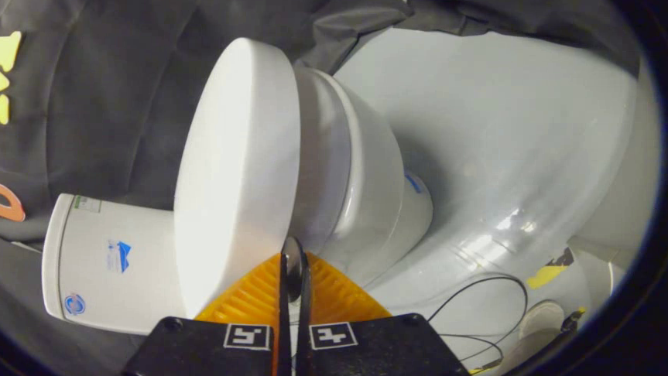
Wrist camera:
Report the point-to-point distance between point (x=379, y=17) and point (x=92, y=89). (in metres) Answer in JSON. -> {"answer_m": 1.058}
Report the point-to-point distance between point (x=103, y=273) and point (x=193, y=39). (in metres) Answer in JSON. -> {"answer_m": 0.822}
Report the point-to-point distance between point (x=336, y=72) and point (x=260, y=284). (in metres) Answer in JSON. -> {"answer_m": 0.941}
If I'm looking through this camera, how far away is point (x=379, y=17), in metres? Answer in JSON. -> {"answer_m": 0.664}
